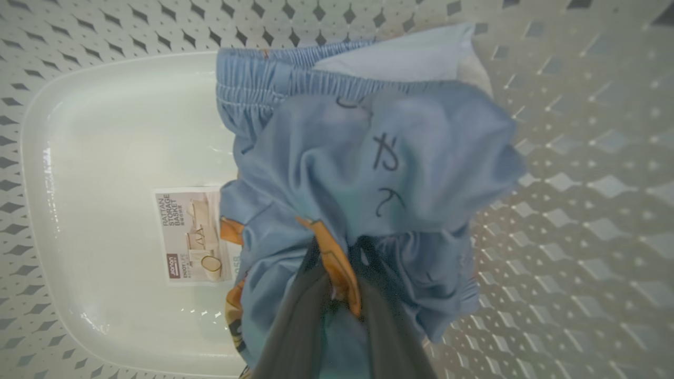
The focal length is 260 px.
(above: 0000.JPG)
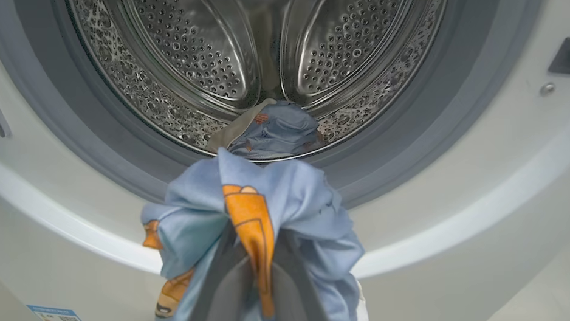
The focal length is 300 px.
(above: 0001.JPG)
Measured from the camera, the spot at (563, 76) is one hundred ninety-nine millimetres away.
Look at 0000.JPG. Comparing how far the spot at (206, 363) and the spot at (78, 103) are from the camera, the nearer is the spot at (78, 103).
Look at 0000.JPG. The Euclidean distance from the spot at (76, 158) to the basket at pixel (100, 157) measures sixteen millimetres.
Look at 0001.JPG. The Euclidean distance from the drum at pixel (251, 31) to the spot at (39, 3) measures three hundred seventy-eight millimetres.
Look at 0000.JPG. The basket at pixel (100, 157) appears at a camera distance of one hundred fifty-six millimetres.
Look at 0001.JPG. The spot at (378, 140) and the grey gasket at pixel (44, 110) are two hundred seventy-four millimetres apart.
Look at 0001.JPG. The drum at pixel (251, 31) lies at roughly five hundred twenty-seven millimetres from the camera.
